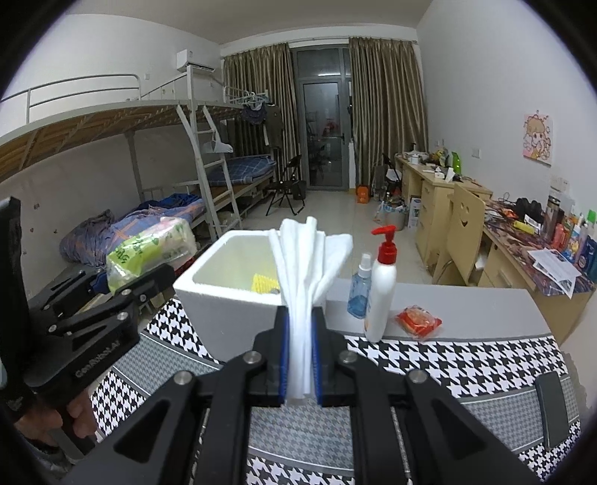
Q: Give the 3D distance separating the white pump bottle at (382, 291) and the white foam box at (223, 298). Measure in centimetres. No need to be exact.
A: 21cm
Q: Give the 3D distance separating the white folded cloth at (302, 269) and the small blue spray bottle at (358, 291). Measure in centimetres. No need to be exact.
A: 29cm
Q: Give the 3D distance separating the table at (466, 317) and the houndstooth cloth at (428, 358). Measure in centimetres. No need to be exact.
A: 15cm
Q: Give the 3D distance separating the red packet at (417, 320) and the surface at (130, 272). Measure in centimetres. No need to be exact.
A: 42cm
